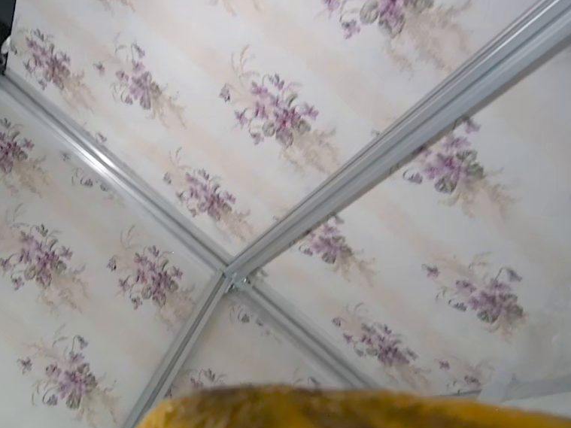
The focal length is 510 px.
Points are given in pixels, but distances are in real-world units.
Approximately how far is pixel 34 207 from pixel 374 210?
56.0 cm

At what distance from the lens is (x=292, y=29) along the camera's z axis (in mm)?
624

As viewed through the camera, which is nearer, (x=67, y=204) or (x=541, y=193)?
(x=541, y=193)

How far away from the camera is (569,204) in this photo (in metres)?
0.646

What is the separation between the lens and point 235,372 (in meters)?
0.916

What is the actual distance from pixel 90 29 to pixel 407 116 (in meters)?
0.467

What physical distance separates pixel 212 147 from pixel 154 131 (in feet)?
0.357

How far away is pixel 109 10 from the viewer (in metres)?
0.696

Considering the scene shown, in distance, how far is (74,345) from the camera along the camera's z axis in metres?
0.776

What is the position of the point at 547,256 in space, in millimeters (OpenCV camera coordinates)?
(287, 46, 696)

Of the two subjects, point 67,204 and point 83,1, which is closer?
point 83,1

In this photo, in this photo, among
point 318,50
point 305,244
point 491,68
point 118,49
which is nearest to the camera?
point 491,68

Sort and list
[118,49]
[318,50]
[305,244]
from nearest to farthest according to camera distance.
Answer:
[318,50] < [118,49] < [305,244]

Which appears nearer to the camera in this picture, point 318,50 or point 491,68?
point 491,68

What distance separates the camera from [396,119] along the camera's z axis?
0.654 m

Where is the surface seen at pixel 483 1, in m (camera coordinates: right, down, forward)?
(0.175, -0.188, 0.543)

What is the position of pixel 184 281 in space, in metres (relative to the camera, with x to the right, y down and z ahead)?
(-0.191, 0.118, 0.931)

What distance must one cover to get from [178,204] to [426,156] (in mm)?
431

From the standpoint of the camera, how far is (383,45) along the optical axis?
602 mm

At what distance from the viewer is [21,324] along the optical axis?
740 mm

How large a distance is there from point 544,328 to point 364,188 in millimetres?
275

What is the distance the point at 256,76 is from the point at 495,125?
27.4 centimetres

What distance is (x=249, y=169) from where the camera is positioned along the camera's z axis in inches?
31.15
